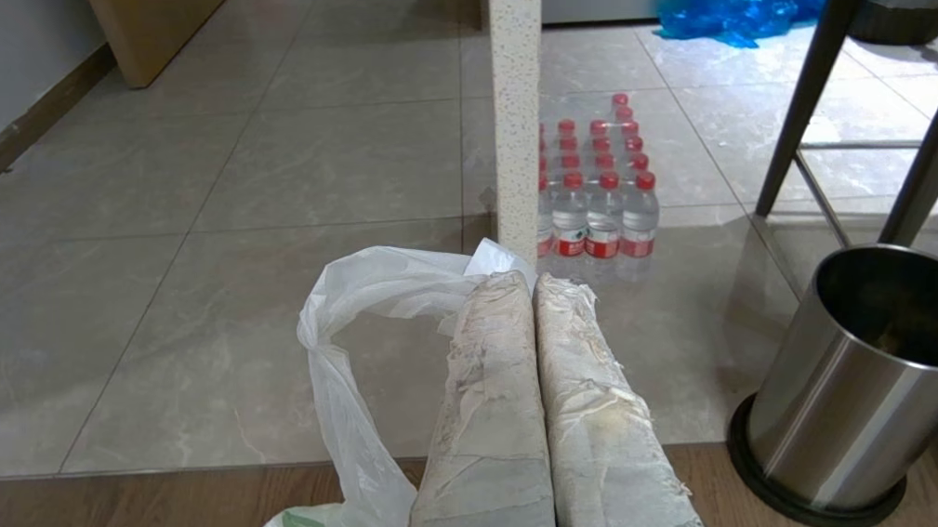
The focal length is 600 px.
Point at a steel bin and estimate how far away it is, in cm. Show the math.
Pixel: (866, 383)
Edge pixels: (798, 308), (935, 433)
Apparent span = √((935 - 798)² + (433 - 308)²) = 185 px
Physical span ≈ 19.8 cm
Depth = focal length × physical span / apparent span = 600 × 19.8 / 185 = 64.2 cm
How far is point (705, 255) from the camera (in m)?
1.19
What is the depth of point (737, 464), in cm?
84.2
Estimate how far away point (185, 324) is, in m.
1.11
